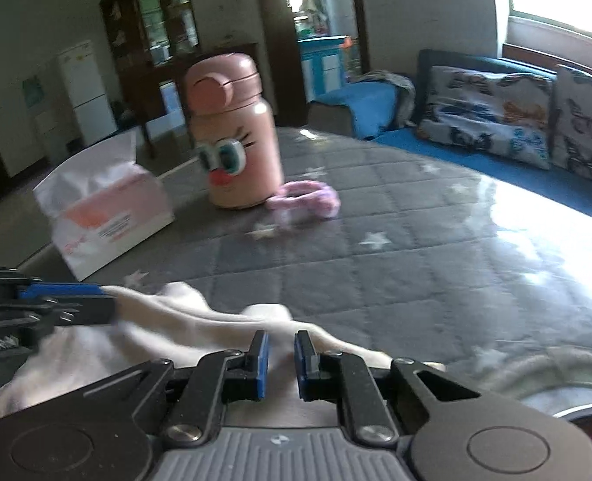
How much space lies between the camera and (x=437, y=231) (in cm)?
26.7

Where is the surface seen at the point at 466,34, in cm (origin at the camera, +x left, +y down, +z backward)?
(-89.4, -108.0, -127.3)

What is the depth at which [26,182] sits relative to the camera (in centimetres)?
333.0

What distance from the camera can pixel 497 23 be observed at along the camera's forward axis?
113.8cm

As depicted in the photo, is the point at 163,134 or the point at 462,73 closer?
the point at 462,73

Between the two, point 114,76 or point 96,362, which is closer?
point 96,362

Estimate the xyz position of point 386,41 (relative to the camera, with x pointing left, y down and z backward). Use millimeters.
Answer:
(-533, -1159, -1589)

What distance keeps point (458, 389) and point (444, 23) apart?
187.8 centimetres

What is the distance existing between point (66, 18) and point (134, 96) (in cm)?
172.2

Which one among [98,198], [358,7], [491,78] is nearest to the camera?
[98,198]

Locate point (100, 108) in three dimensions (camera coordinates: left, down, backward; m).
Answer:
(2.517, -1.781, -3.471)

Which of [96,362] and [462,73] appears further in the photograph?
[462,73]

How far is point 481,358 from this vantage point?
0.167m

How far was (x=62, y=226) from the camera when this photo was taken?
0.248 m

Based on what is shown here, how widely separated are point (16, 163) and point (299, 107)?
3.841 meters

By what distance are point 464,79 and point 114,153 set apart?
151.2 cm

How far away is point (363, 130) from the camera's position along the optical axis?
1203 millimetres

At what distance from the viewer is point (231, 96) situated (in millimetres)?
267

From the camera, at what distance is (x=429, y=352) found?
6.97 inches

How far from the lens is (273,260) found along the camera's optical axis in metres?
0.262

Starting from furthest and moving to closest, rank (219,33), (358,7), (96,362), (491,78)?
1. (219,33)
2. (358,7)
3. (491,78)
4. (96,362)

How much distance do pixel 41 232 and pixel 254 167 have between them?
2.741 metres

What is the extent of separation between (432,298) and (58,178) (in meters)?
0.337
